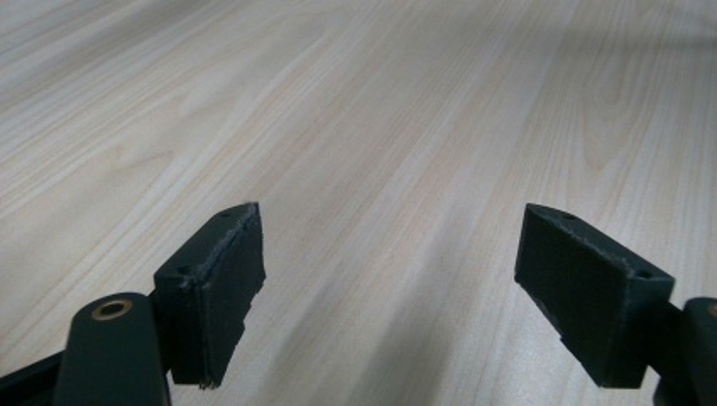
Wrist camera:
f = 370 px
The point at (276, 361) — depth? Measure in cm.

12 cm.

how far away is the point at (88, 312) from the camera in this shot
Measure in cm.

6 cm.

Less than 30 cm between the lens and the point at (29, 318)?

Yes.

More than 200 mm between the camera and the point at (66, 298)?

No.

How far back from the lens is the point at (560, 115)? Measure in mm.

189 mm.

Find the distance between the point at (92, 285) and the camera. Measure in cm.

13 cm.

